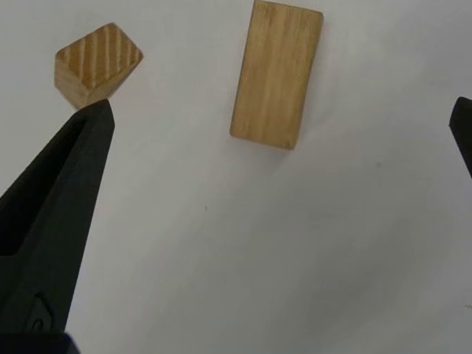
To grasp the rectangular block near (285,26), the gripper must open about 2.9 cm.
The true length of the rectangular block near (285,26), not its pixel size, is 5.9 cm.
